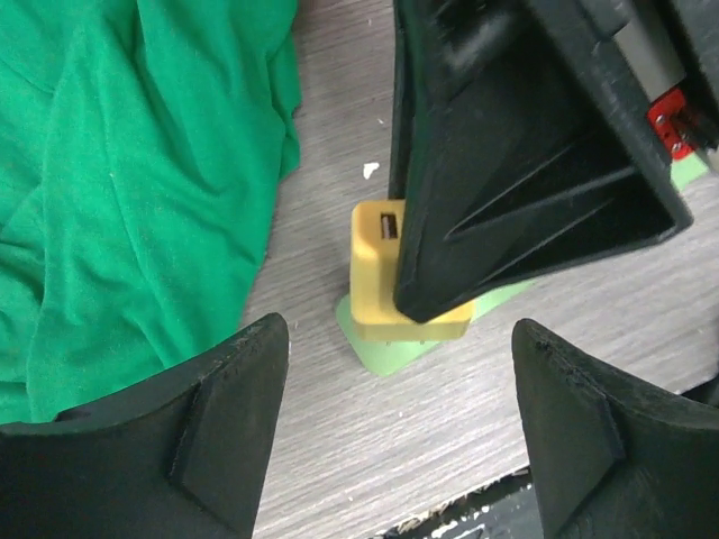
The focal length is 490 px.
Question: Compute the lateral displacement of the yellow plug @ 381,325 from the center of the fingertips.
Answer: Left: 0.006 m.

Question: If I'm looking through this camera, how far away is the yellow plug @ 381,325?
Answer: Around 0.155 m.

